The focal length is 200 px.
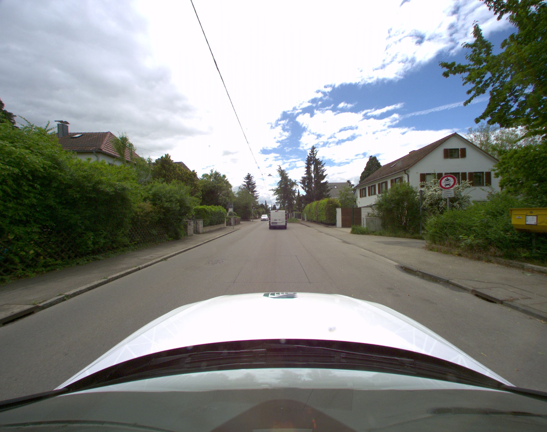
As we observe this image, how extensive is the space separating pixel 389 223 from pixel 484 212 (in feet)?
24.9

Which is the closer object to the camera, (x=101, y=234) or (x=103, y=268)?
(x=103, y=268)

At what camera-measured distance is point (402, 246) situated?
8.80 meters

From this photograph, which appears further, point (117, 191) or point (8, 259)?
point (117, 191)

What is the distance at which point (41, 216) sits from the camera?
5597 millimetres

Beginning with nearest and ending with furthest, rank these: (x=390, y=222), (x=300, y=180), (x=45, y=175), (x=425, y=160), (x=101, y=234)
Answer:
(x=45, y=175) < (x=101, y=234) < (x=390, y=222) < (x=425, y=160) < (x=300, y=180)

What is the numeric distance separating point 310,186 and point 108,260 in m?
37.7

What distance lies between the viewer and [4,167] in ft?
15.4

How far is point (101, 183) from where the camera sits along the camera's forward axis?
6875mm

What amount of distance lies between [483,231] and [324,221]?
18.0 meters

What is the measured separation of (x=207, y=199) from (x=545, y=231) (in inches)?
1311

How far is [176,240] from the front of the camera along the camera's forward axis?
12.5 m

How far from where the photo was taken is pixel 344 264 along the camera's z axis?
630 centimetres

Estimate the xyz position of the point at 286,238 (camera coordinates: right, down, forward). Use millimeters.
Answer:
(575, 1496, 12930)

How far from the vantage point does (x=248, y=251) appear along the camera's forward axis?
8.53 metres

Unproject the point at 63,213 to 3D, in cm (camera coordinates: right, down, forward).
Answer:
(-623, -4, 597)

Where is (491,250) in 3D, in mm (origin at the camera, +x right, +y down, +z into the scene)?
(5767, 937, 5516)

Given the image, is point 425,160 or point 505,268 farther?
point 425,160

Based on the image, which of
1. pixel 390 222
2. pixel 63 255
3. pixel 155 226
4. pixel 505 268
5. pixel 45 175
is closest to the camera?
pixel 505 268

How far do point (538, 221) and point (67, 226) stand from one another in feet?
40.8

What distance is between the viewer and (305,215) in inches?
1479

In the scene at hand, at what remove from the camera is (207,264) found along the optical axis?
21.0ft

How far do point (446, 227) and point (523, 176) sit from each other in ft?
7.96
